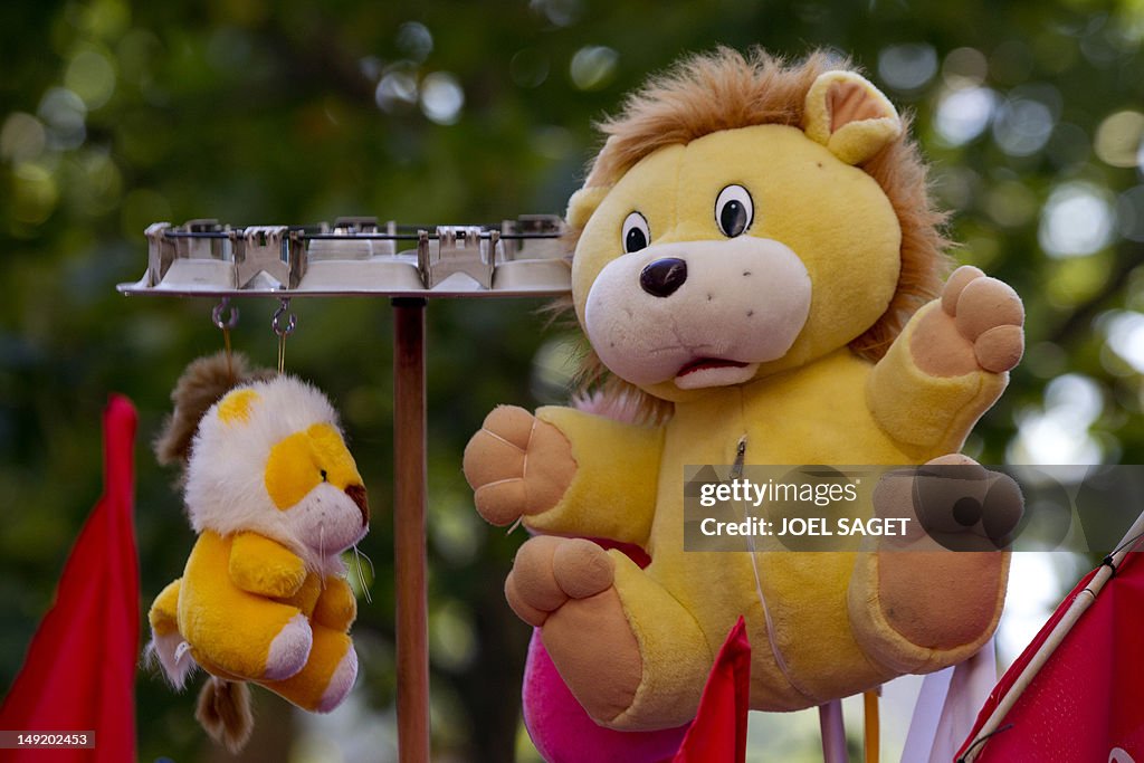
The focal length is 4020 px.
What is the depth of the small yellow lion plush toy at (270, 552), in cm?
292.7
